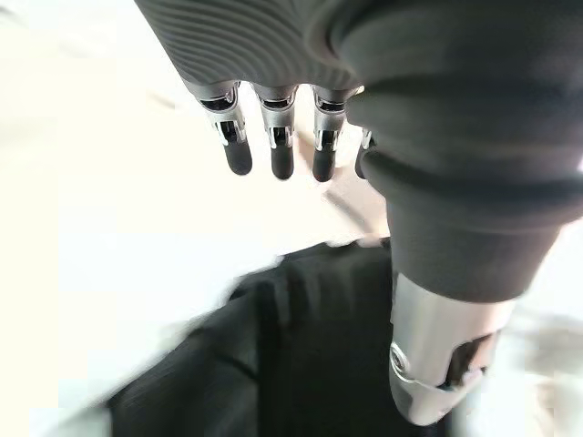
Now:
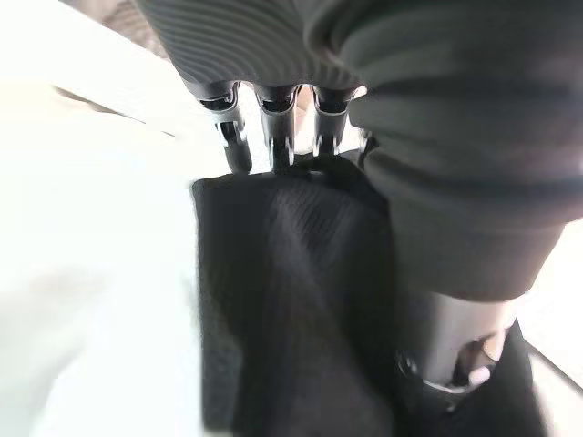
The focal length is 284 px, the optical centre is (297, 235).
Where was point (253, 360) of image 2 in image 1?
moved
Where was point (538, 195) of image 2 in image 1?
on the gripper
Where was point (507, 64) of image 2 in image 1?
on the gripper
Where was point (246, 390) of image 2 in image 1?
moved
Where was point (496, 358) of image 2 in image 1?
on the gripper
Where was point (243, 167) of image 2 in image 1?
on the gripper
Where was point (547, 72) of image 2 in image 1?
on the gripper
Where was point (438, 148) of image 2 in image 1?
on the gripper
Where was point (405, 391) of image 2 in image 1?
moved
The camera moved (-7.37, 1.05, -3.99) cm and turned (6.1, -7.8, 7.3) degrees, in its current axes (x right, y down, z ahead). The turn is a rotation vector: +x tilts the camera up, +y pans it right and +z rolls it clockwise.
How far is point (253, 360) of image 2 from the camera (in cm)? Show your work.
Match in image 1: it moved, so can't triangulate
Depth ≈ 7.9 cm
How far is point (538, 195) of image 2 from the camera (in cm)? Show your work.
Match in image 1: it moves with the camera, so can't triangulate
Depth ≈ 5.3 cm
